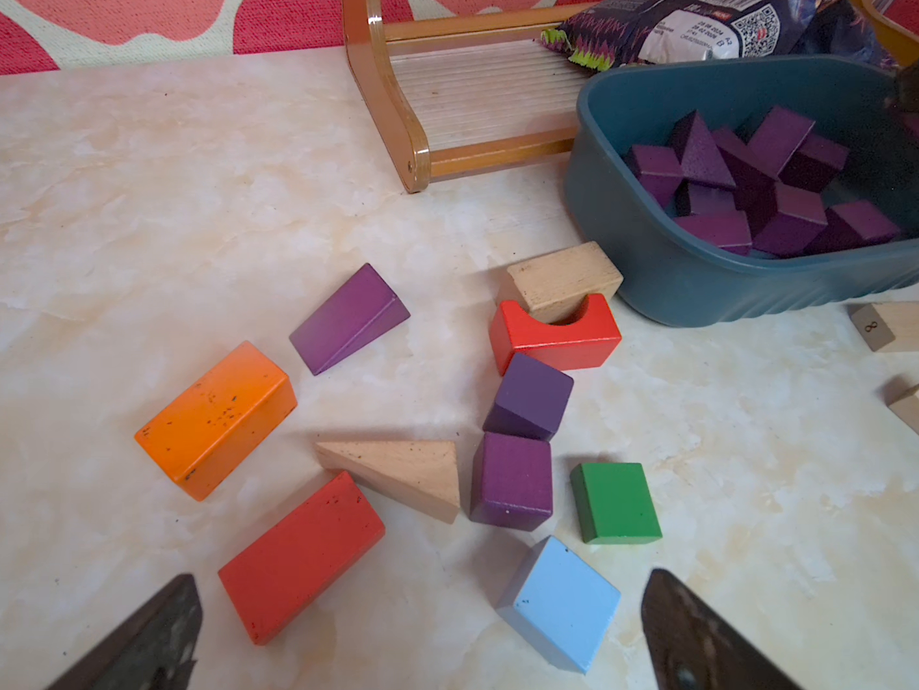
At which pixel can you see any wedge, and how far away, in inches?

348,317, 9.1in

